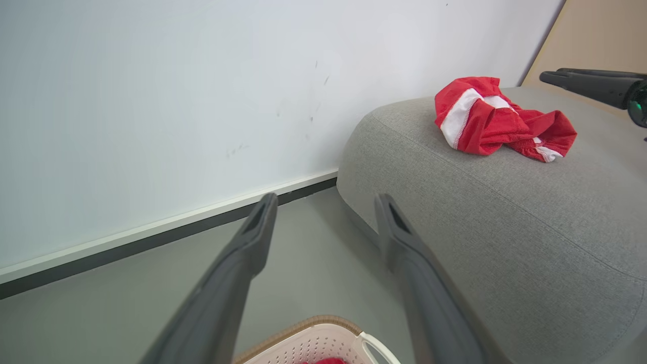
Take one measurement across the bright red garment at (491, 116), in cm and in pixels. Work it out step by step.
Actual size ≈ 21.1 cm
Endpoints: (436, 110), (571, 125)
Size in pixels = √((571 - 436)² + (125 - 110)²) = 136 px
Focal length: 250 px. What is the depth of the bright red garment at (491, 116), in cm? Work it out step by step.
Depth = focal length × actual size / size in pixels = 250 × 21.1 / 136 = 38.8 cm
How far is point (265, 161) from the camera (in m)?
0.596
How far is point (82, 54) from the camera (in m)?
0.308
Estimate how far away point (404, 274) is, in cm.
8.4
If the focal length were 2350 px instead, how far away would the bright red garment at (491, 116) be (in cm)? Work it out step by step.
Depth = focal length × actual size / size in pixels = 2350 × 21.1 / 136 = 364.6 cm
